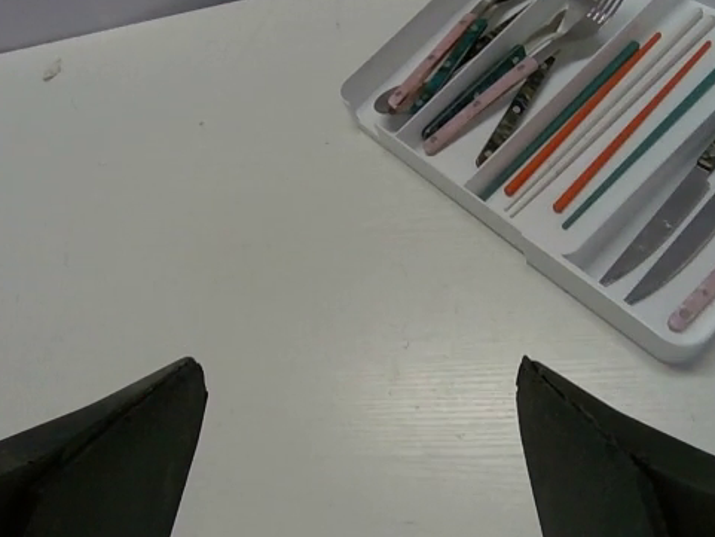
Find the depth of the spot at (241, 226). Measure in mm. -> 549 mm
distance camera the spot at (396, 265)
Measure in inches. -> 18.8 in
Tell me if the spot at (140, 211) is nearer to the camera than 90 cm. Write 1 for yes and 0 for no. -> 1
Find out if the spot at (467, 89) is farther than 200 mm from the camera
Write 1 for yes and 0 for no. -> 1
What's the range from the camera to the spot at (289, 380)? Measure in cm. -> 46.8 cm
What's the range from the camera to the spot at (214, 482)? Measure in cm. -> 45.1 cm
